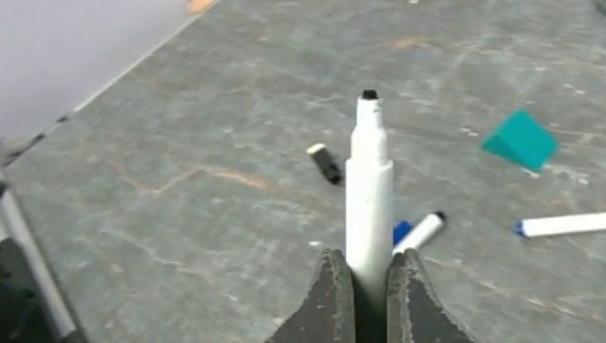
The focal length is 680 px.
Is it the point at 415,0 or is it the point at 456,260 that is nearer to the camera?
the point at 456,260

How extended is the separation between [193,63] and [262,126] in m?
0.154

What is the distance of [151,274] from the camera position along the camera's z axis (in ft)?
1.679

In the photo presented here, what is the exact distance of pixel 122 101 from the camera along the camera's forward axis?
699mm

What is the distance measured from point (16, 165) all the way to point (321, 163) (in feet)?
1.202

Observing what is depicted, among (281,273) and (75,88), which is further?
(75,88)

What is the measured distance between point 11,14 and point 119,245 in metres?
0.329

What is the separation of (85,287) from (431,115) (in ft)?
0.958

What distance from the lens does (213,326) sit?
1.476 feet

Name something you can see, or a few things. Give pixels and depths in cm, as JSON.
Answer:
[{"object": "white pen", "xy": [367, 162], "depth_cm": 12.4}]

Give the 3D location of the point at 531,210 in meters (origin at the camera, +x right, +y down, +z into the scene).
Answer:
(0.139, 0.024, 0.396)

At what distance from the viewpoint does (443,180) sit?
44.2cm

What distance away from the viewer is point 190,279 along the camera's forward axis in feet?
1.605

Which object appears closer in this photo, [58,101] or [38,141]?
[38,141]

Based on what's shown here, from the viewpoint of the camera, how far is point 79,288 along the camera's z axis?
53.8 cm

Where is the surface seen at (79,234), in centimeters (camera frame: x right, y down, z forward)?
(-18.3, 5.2, 58.4)

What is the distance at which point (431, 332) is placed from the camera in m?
0.095

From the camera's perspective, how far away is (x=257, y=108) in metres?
0.589
